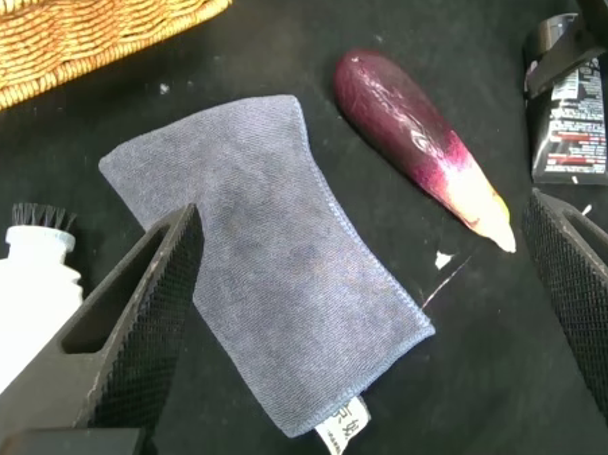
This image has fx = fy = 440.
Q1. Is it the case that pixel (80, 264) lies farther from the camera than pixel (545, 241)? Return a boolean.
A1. True

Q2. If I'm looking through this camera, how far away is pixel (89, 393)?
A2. 0.066 m.

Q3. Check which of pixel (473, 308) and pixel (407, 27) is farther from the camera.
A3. Pixel (407, 27).

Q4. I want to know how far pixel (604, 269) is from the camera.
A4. 0.087 m.

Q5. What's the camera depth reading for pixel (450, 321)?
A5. 0.269 m.

